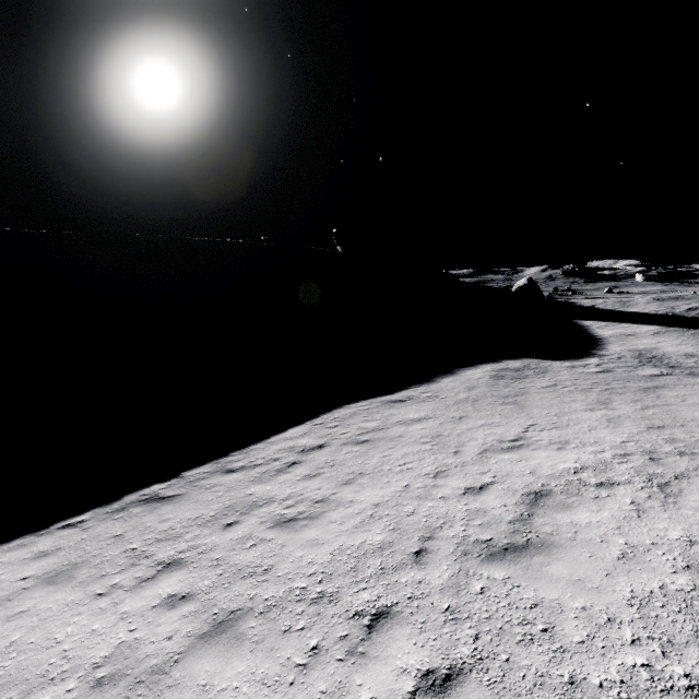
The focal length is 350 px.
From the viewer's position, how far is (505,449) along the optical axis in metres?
9.16

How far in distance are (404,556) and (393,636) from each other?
1.44 m

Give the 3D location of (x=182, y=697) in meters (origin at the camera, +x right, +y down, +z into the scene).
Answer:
(-1.90, 3.96, 3.98)

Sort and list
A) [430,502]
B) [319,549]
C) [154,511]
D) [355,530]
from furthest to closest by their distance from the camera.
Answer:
[154,511], [430,502], [355,530], [319,549]

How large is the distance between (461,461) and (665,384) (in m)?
10.7

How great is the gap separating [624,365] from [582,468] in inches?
540

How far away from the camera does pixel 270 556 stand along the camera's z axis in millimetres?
6258

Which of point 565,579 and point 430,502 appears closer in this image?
point 565,579

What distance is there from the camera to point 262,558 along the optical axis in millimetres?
6230

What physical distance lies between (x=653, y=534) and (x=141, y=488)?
11446 millimetres

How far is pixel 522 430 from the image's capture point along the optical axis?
1027 cm

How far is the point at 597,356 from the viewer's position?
816 inches

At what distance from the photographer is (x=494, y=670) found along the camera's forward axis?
147 inches

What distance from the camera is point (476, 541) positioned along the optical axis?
5.82 m

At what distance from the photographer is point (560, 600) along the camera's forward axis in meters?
4.46

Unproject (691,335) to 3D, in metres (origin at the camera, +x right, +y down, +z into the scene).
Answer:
(24.08, -0.96, 24.58)

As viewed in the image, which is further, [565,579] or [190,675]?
[565,579]

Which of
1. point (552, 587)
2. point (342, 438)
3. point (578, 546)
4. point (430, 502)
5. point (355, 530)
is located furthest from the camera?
point (342, 438)

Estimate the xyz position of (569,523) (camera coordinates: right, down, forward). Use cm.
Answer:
(372, 294, 591)

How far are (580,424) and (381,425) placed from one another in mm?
5974

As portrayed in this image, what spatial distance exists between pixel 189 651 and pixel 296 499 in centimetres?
375

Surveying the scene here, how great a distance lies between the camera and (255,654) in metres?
4.37
